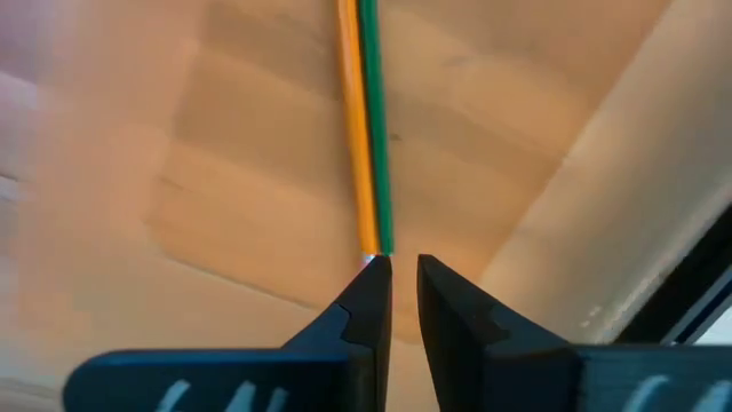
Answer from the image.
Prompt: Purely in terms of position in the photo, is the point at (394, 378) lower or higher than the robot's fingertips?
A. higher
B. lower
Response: B

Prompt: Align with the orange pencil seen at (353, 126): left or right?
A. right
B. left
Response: B

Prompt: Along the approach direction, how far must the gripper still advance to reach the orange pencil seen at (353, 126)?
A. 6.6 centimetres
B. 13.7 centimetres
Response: A

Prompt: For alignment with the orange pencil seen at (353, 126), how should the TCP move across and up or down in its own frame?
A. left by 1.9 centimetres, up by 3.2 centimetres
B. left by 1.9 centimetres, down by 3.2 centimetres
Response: A

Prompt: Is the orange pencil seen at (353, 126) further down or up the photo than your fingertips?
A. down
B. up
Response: B

